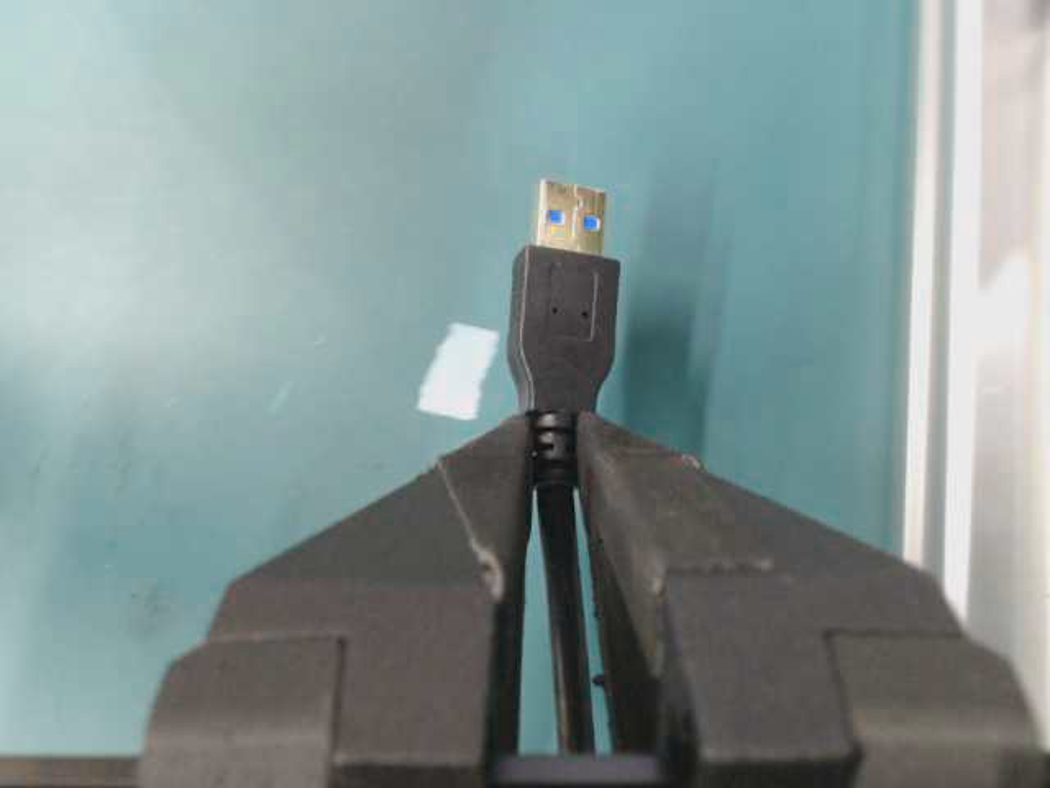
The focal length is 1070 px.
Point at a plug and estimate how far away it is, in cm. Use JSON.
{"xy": [563, 296], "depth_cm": 16.6}
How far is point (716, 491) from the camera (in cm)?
11.5
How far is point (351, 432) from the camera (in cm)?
19.9
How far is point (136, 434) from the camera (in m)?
0.201
